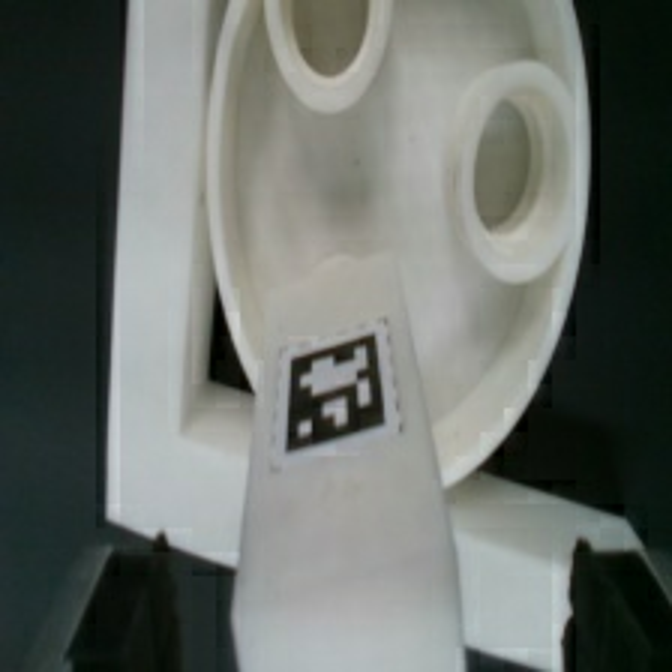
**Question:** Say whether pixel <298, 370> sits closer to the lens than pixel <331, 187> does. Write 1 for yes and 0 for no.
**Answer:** 1

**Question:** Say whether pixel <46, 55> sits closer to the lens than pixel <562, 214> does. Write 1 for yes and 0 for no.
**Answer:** 0

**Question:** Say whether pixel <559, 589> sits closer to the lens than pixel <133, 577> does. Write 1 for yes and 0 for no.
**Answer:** 0

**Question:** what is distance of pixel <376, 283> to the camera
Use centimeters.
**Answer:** 12.3 cm.

